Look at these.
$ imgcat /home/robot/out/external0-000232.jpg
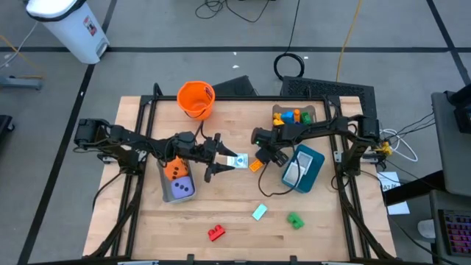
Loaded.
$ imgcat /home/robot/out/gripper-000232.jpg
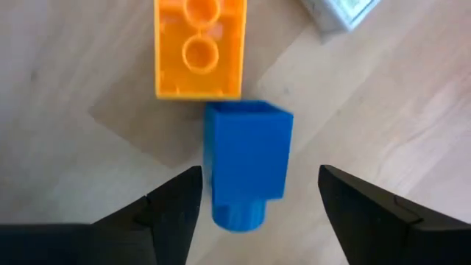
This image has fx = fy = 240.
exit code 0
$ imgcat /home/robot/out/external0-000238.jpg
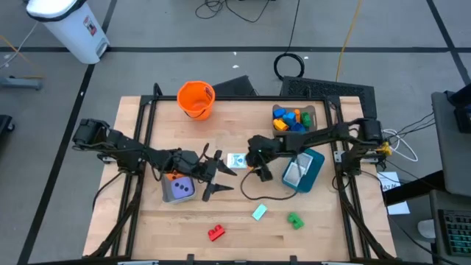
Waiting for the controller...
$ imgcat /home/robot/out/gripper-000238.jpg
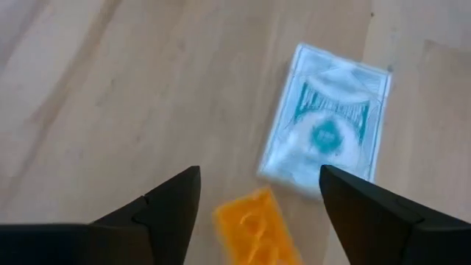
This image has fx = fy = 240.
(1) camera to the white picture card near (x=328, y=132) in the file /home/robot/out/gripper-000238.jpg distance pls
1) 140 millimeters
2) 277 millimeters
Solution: 1)
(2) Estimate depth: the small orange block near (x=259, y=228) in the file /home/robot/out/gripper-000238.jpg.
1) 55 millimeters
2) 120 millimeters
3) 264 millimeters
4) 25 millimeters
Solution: 2)
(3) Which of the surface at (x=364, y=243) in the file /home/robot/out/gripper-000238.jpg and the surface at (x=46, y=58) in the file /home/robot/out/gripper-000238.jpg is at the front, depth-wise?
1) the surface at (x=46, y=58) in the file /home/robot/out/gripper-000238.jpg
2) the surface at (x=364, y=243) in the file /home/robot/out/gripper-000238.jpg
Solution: 2)
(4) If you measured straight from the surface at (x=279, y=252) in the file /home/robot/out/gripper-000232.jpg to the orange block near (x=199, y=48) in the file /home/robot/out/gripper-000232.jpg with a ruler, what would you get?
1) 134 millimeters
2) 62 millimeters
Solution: 1)
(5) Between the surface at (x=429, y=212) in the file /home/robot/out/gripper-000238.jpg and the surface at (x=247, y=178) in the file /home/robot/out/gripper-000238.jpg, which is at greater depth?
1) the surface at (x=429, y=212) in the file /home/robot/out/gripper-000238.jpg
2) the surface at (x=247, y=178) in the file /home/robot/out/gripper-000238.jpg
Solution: 2)
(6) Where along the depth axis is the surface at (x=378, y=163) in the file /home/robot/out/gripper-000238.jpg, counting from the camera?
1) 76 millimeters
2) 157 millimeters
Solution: 2)
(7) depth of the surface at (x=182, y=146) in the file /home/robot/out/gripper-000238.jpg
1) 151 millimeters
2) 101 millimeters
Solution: 1)
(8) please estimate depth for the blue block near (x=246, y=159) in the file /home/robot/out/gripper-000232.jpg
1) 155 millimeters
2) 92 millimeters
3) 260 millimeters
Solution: 2)
